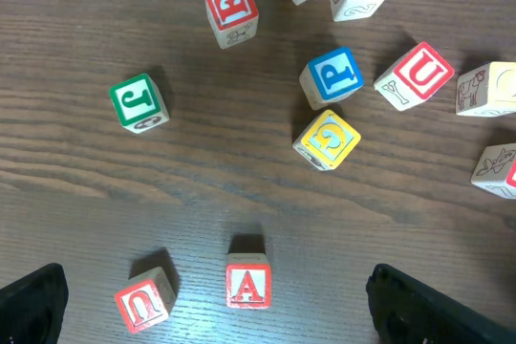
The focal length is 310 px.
| the yellow cube offset from gripper (L/R) (centimetres) | right 7.6 |
| fingertips to the yellow cube along approach axis (centimetres) | 12.5 |
